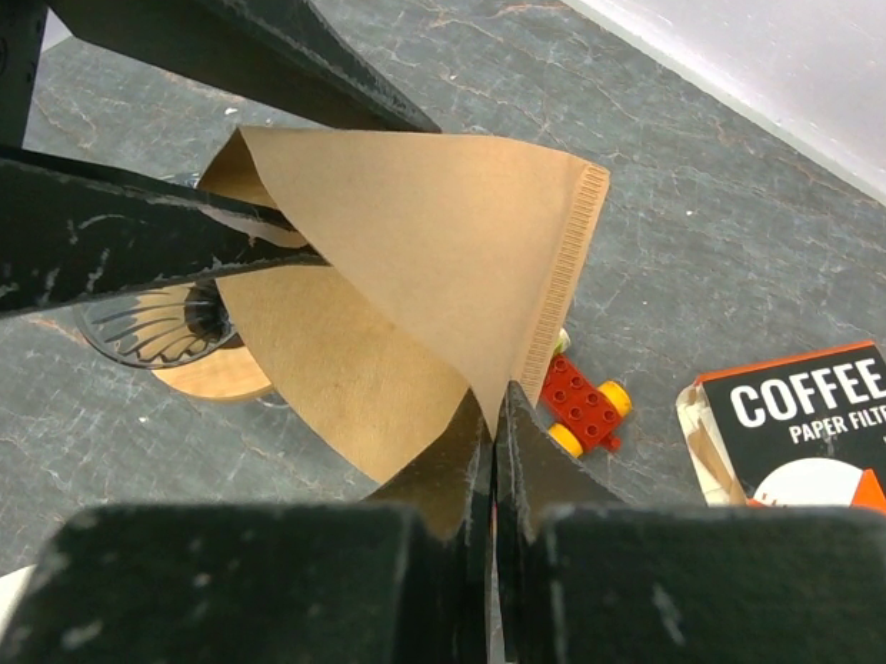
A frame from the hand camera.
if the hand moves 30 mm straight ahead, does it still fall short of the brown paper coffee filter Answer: no
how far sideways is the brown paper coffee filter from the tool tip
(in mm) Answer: 9 mm to the left
